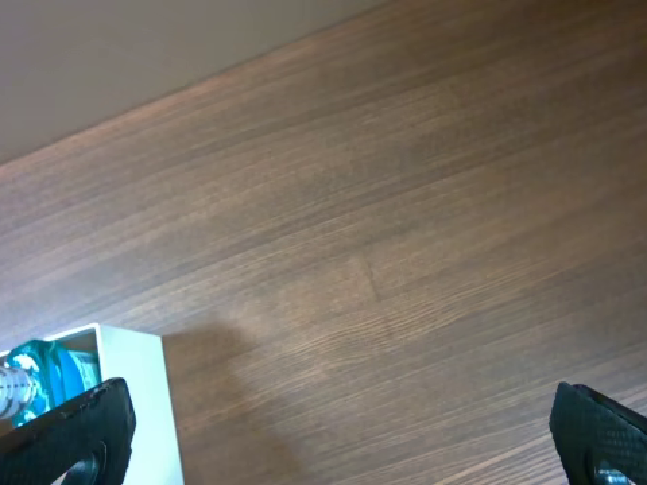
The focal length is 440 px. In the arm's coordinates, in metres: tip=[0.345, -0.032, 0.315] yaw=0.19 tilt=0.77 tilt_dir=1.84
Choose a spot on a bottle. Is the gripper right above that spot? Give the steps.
Bottle: at (47, 375)
Spot straight below the gripper: (379, 395)
Gap right in the picture ≈ -0.235 m
Gap up in the picture ≈ 0.013 m
Picture right, in the arm's axes = (cos(yaw), sin(yaw)) = (cos(0.19), sin(0.19)) = (0.982, 0.189)
Picture up, in the arm's axes = (-sin(yaw), cos(yaw)) = (-0.189, 0.982)
Move = gap right * picture right + gap up * picture up = -0.235 * (0.982, 0.189) + 0.013 * (-0.189, 0.982) = (-0.233, -0.032) m
New position = tip + move = (0.345, -0.032) + (-0.233, -0.032) = (0.112, -0.064) m
Distance to move = sqrt((-0.233)^2 + (-0.032)^2) = 0.235 m
Lined up (within 0.02 m)? 0.235 >= 0.02, so no
